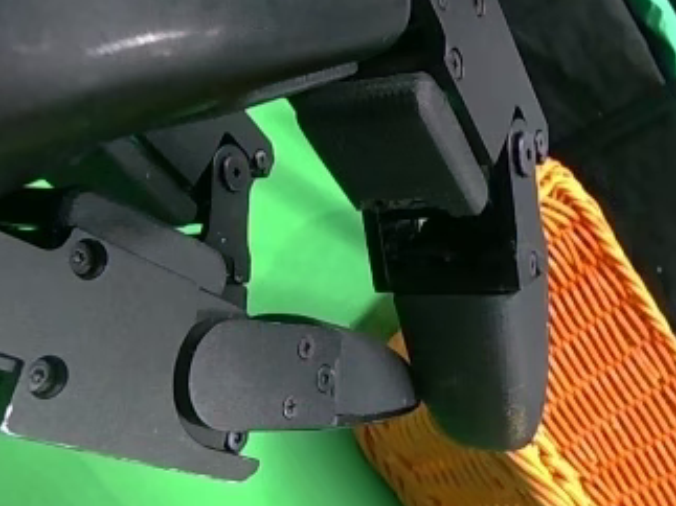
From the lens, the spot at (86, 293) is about 0.089 metres away.
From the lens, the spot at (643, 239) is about 0.821 metres away.
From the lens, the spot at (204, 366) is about 0.102 metres away.
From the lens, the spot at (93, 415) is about 0.091 metres away.
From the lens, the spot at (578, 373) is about 0.435 metres away.
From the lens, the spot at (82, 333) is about 0.089 metres away.
